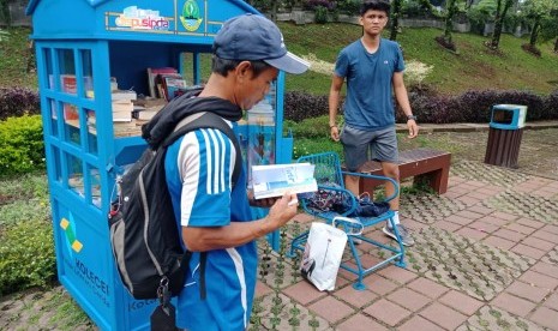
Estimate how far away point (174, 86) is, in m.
2.893
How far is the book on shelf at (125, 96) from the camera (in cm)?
236.9
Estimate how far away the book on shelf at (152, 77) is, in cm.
299.7
